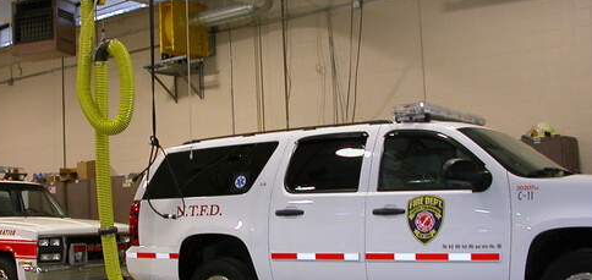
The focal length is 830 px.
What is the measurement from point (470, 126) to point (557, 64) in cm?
563

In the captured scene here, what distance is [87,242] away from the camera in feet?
37.2

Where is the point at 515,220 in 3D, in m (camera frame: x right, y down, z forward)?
(1.77, 0.66, 6.80)

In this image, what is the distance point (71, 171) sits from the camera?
58.9 ft

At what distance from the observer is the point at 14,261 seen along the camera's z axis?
11.0 meters

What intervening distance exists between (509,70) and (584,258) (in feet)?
22.6

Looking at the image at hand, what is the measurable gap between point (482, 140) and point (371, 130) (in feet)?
3.32

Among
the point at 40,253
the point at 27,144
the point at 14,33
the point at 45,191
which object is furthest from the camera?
the point at 27,144

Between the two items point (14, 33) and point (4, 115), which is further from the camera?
point (4, 115)

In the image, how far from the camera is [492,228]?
22.5 ft

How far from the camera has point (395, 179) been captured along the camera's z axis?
7413 millimetres

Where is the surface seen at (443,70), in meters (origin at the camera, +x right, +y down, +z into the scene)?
(2.39, -1.13, 13.63)

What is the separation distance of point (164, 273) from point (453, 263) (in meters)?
3.04

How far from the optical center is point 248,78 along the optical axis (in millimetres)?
15990

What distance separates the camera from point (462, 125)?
7.61 meters

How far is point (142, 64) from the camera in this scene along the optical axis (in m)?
17.8

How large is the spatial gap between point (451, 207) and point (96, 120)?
397 cm

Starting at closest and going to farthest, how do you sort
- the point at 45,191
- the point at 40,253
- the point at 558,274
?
the point at 558,274 → the point at 40,253 → the point at 45,191

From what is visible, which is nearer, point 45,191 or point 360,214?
point 360,214

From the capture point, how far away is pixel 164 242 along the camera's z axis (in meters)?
8.45

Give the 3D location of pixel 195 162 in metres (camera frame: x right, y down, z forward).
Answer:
(-1.07, 0.23, 8.68)

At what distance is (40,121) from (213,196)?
13012 millimetres

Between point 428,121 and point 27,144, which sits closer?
point 428,121
